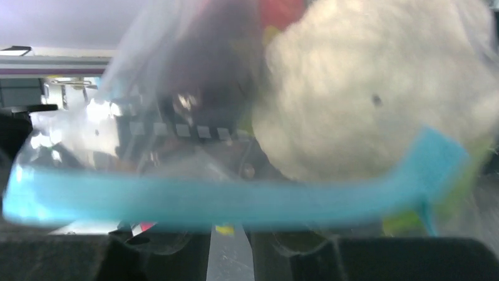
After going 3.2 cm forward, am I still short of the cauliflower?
no

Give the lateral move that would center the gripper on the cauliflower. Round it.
Looks like 6 cm right.

